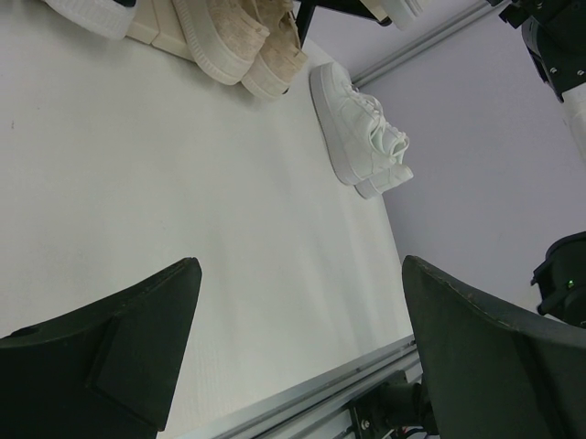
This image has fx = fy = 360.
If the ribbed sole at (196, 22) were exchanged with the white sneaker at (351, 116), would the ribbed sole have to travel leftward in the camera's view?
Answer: No
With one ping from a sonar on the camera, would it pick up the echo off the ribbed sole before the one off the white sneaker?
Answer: Yes
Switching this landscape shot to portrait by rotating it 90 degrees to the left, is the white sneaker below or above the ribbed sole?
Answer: Above
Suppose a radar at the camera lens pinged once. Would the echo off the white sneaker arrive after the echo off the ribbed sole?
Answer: Yes
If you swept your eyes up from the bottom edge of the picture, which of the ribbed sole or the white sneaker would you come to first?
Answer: The white sneaker
